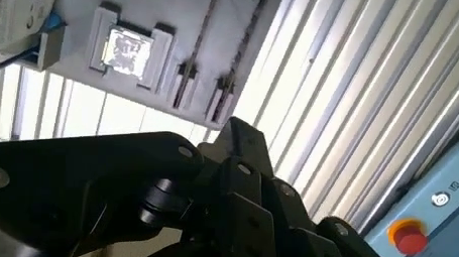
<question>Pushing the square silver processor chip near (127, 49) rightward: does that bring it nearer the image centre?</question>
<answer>yes</answer>
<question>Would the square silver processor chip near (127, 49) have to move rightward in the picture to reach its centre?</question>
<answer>yes</answer>
